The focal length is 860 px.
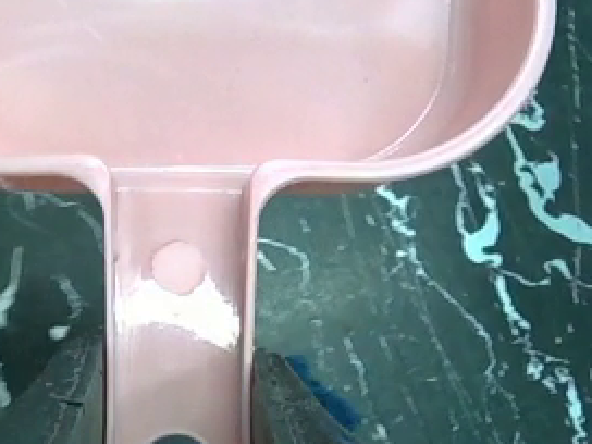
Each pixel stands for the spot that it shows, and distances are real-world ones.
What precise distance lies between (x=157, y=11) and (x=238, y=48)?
1.9 cm

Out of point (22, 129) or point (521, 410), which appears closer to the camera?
point (22, 129)

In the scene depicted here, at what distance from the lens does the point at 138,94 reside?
180 mm

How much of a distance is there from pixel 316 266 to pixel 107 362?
0.764 ft

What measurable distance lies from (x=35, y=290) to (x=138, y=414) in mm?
210

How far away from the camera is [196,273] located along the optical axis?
0.15 meters

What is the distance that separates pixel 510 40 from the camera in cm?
17.0

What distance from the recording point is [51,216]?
346 millimetres

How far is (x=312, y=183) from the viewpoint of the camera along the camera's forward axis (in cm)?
15.1

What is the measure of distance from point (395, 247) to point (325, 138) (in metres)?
0.20

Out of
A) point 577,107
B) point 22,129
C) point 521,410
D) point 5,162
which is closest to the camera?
point 5,162

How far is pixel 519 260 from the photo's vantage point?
394 millimetres

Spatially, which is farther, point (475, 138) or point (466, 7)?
point (466, 7)

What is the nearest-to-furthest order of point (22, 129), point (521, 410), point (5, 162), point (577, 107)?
1. point (5, 162)
2. point (22, 129)
3. point (521, 410)
4. point (577, 107)

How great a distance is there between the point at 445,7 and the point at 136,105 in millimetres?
69

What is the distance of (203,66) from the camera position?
18.3 cm

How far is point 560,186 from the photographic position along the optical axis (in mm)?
412

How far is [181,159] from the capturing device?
18.0 cm

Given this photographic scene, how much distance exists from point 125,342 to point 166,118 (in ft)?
0.19

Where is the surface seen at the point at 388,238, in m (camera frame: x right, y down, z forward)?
(0.039, 0.007, 0.381)

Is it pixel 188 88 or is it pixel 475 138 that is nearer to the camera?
pixel 475 138

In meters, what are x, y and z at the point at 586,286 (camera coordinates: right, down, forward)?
(0.129, 0.029, 0.398)

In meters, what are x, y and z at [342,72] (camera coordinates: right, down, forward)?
(0.010, -0.032, 0.186)
